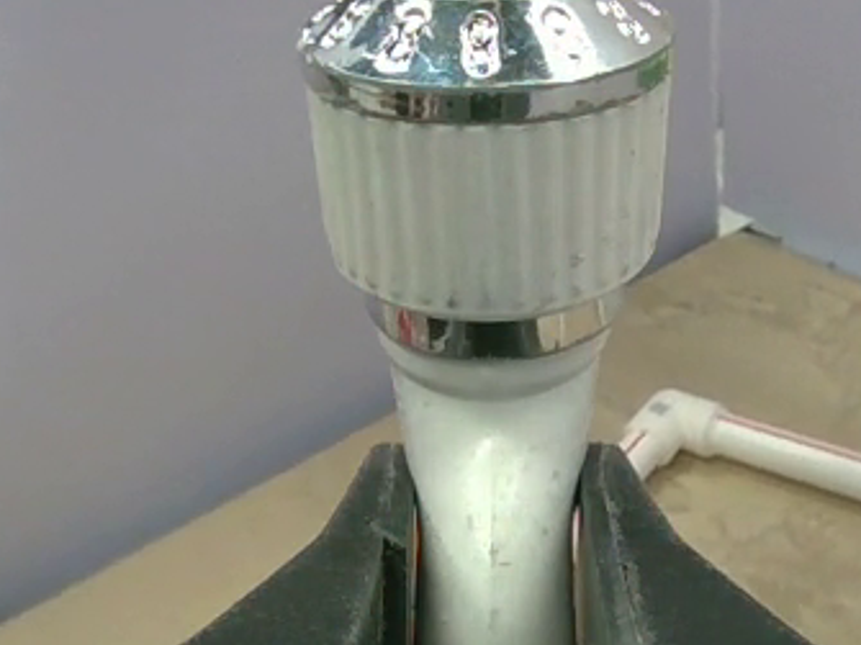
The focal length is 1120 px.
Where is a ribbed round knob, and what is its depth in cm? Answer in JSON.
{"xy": [489, 52], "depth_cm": 10.0}
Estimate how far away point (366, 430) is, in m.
0.758
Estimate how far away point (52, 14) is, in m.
0.564
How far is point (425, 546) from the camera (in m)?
0.105
